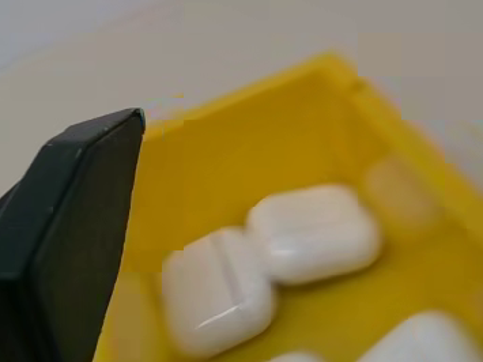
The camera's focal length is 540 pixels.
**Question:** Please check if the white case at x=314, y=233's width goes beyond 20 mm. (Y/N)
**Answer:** Y

